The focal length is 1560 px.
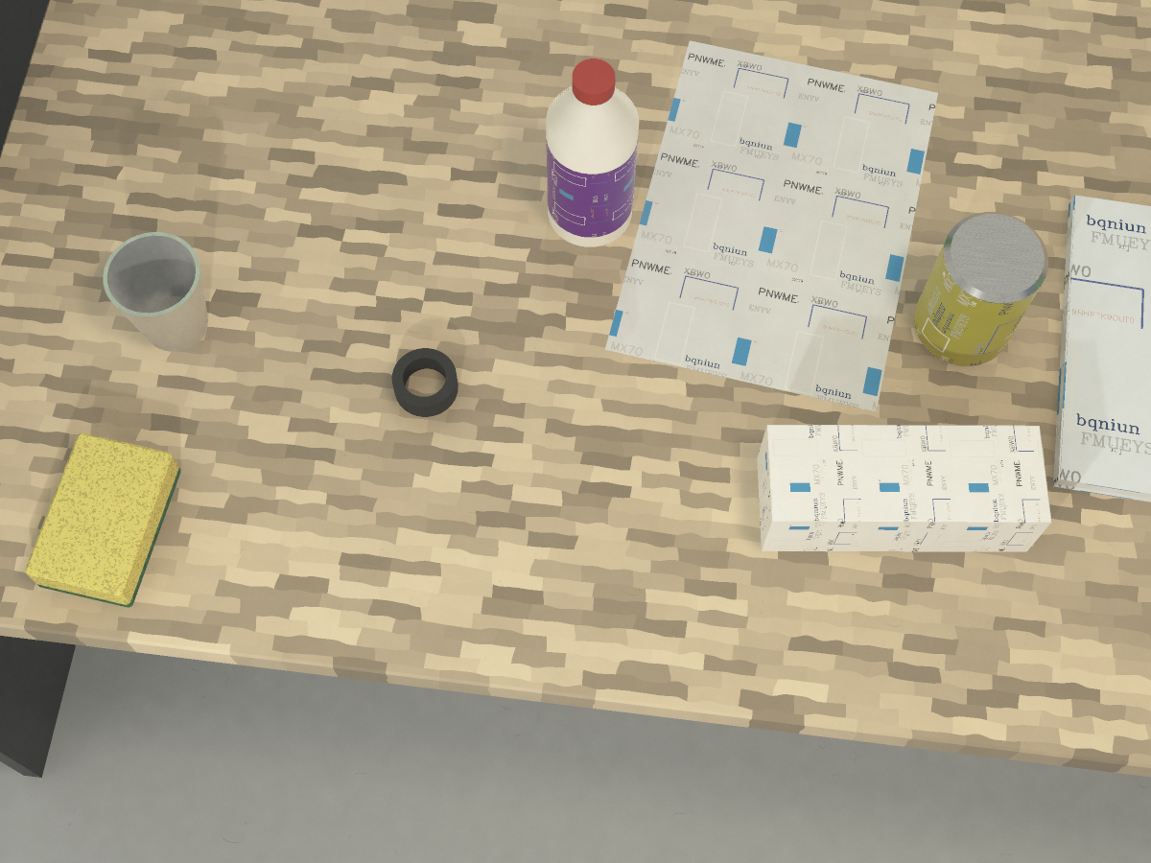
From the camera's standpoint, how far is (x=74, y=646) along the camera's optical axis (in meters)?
1.727

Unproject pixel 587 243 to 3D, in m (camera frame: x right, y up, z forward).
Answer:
(0.009, 0.147, 1.221)

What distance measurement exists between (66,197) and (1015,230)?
2.398 ft

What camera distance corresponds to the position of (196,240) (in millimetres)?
1227

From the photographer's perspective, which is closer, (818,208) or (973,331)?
(973,331)

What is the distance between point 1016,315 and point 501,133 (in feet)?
1.427

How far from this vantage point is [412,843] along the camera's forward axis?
1.649 metres

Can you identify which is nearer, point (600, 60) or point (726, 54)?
point (600, 60)

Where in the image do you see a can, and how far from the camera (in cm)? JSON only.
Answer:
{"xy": [980, 288], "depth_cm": 109.0}

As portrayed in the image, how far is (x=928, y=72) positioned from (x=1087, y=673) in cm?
51.3

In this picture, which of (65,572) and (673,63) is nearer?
(65,572)

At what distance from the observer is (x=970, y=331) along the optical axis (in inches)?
44.62

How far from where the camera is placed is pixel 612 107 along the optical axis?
109.7cm

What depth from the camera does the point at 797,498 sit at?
1.076 meters

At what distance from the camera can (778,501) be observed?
3.525ft

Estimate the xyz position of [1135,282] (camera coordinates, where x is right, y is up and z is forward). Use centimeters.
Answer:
(43.1, 11.5, 120.1)

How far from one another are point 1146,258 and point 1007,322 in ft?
0.549

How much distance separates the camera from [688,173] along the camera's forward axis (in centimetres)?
125.4
